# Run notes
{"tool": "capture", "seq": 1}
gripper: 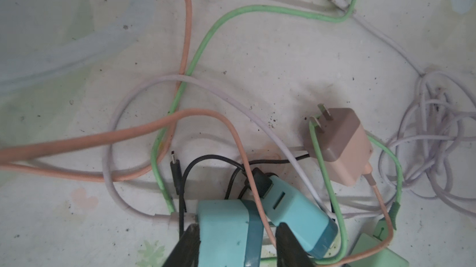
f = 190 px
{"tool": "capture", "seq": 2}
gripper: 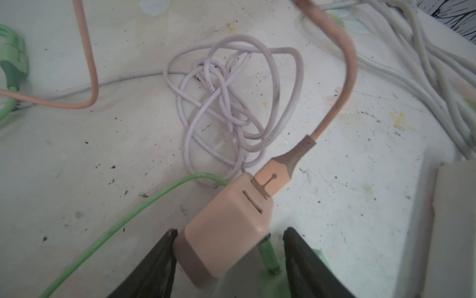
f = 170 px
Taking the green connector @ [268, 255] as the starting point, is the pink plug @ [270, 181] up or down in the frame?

up

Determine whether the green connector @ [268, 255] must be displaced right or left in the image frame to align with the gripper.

left

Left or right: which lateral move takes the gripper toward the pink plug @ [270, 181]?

right

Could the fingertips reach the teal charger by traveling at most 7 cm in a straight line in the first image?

yes

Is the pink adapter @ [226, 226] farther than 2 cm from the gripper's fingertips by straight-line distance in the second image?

yes

